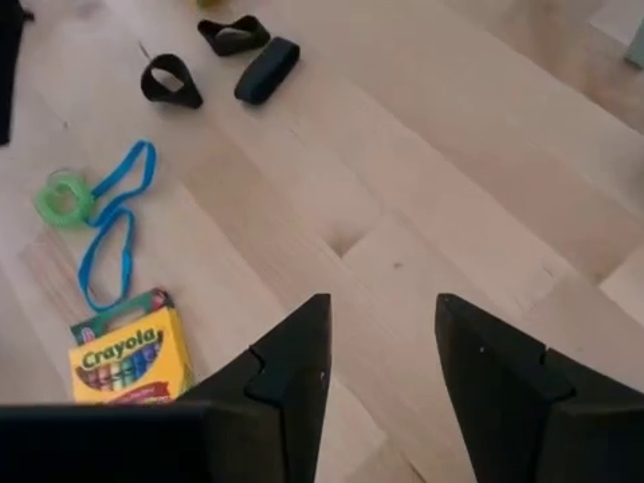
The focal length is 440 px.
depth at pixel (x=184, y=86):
33.0 cm.
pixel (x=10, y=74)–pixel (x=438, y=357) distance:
29.8 cm.
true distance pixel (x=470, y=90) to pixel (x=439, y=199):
8.4 cm.
